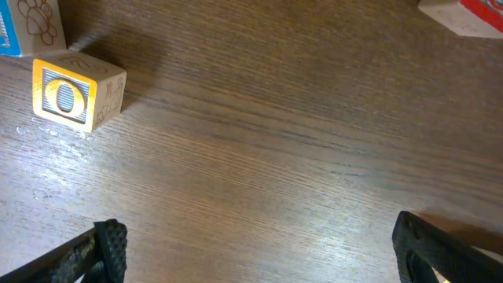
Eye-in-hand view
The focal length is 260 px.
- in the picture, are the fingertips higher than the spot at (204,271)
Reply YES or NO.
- YES.
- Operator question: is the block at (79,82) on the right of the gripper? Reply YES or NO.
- NO.
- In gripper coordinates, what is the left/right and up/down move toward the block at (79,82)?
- Go 8.3 cm left and 4.4 cm up.
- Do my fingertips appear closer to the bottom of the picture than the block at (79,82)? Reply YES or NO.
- YES.
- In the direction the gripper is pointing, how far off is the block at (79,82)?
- 5.2 cm or so.
